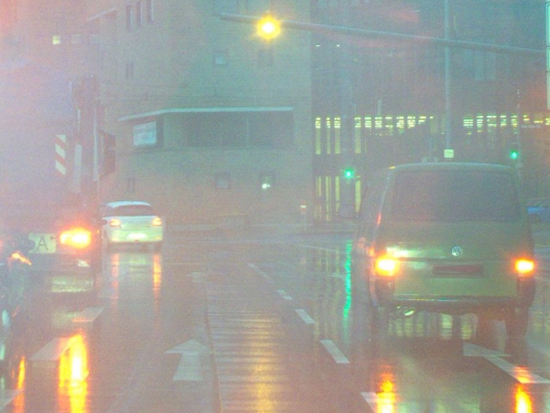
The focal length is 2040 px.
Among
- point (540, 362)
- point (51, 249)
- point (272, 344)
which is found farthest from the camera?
point (540, 362)

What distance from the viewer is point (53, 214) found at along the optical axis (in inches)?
1146

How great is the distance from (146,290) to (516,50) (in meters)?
28.5

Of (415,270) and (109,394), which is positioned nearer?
(415,270)

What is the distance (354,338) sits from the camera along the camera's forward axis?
71.5 ft

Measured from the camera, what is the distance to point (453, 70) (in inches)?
2223

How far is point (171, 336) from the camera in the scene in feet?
96.4

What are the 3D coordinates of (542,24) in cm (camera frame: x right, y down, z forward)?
(735, -497, 5617)

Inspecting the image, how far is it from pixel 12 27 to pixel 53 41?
2.04 feet

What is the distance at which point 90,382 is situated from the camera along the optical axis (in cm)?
2902

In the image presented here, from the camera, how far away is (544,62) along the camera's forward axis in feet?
184

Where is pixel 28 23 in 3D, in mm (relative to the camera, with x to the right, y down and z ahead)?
(-3549, -2623, 29489)

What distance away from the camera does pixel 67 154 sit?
29497 millimetres

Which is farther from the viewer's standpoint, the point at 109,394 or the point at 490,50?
the point at 490,50

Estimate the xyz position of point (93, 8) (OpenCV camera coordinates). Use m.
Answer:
(-2.62, -2.85, 29.55)

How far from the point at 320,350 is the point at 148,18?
9320mm

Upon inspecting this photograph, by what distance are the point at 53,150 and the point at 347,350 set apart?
30.1ft

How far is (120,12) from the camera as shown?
2960cm

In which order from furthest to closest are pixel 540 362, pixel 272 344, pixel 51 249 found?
pixel 540 362, pixel 51 249, pixel 272 344

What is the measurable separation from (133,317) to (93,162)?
7.55 ft

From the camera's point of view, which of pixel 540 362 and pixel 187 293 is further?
pixel 540 362

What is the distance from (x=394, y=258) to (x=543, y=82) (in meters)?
35.3

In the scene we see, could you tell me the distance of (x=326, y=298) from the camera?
21541 mm
